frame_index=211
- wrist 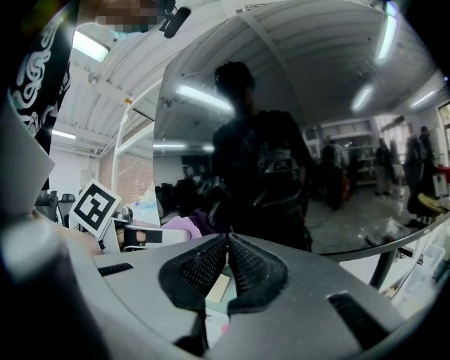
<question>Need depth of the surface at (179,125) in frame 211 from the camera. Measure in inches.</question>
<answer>8.9 inches or so.</answer>
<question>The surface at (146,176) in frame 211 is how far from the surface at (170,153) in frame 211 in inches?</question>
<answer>Approximately 59.8 inches.</answer>
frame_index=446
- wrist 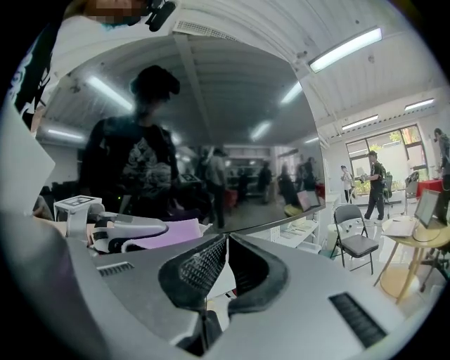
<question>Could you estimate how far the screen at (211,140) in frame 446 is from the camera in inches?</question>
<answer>Close to 8.2 inches.</answer>
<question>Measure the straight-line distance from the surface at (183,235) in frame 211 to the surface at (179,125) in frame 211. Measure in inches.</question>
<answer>They're about 9.3 inches apart.</answer>
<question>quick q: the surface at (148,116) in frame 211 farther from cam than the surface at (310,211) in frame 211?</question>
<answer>yep</answer>
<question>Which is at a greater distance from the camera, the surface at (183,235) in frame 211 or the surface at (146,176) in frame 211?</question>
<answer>The more distant is the surface at (146,176) in frame 211.</answer>
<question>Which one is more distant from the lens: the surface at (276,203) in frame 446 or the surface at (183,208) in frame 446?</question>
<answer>The surface at (276,203) in frame 446 sits farther back.</answer>
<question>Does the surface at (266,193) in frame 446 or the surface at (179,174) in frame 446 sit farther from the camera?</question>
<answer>The more distant is the surface at (266,193) in frame 446.</answer>
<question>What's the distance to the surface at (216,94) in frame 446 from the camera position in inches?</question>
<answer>Looks like 8.4 inches.</answer>
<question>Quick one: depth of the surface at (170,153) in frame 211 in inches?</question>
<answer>Its depth is about 9.7 inches.</answer>
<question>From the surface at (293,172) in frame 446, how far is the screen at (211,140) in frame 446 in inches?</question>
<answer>approx 8.9 inches</answer>
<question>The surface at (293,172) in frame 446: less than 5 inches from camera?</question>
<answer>nope</answer>
